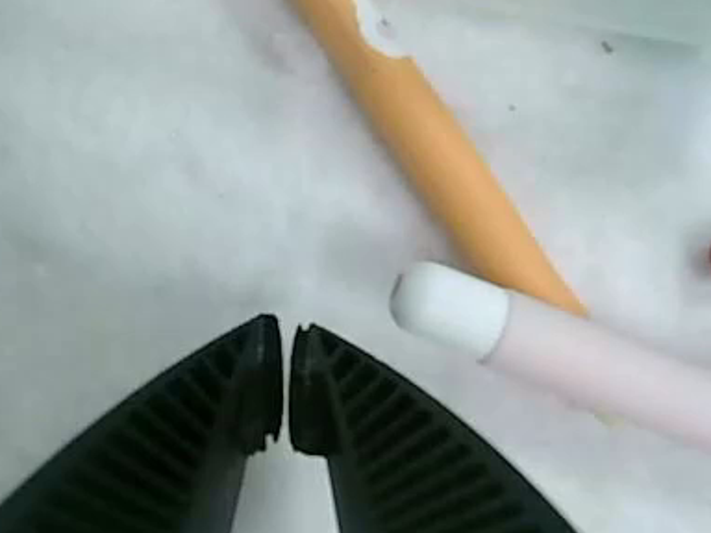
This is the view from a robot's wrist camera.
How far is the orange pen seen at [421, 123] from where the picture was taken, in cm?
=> About 15.4cm.
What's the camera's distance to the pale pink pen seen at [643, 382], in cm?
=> About 14.6cm.
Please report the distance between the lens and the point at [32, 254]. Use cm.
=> About 16.1cm.
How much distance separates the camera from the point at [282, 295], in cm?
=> About 16.3cm.
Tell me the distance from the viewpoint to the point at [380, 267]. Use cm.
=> About 16.4cm.
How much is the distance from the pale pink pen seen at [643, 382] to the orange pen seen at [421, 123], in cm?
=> About 6.0cm.
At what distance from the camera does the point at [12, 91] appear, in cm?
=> About 16.1cm.
